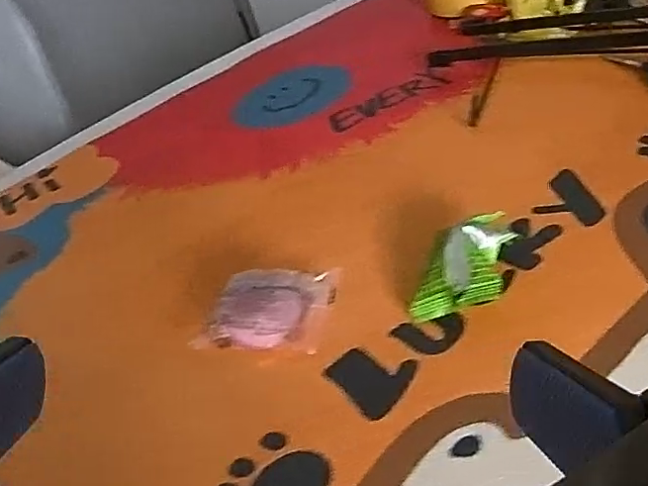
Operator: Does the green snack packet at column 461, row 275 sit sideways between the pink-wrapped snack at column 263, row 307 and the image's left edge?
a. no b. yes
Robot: a
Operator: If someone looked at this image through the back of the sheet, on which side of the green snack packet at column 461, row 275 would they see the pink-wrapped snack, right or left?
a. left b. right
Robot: b
